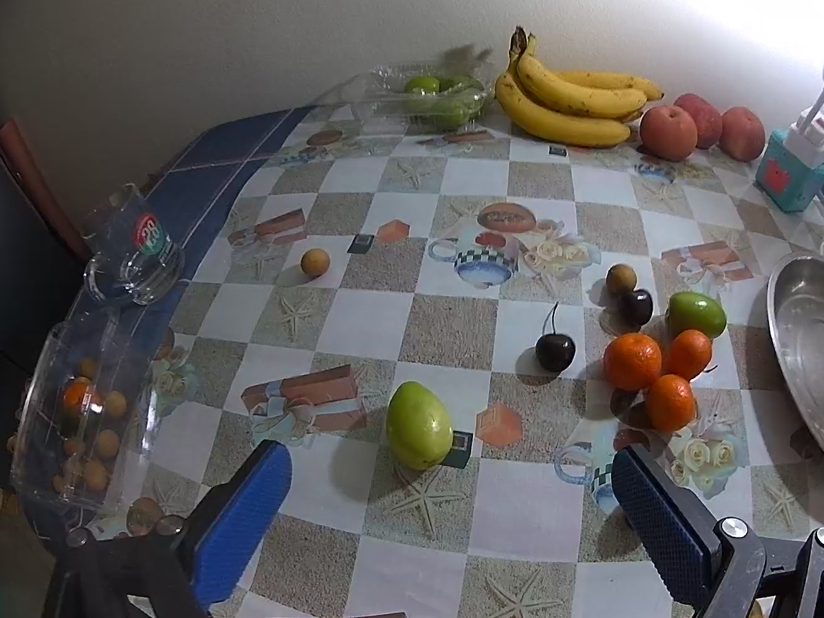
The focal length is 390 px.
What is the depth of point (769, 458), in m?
0.20
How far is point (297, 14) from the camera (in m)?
0.41
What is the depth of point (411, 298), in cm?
30.8
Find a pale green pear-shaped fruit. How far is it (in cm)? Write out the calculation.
Pixel: (418, 425)
Endpoints: (387, 437), (447, 412)
Apparent size = √((447 - 387)² + (437 - 412)²) = 65 px
Physical size ≈ 3.8 cm
Distance from the camera = focal length × physical size / apparent size = 390 × 3.8 / 65 = 22.8 cm
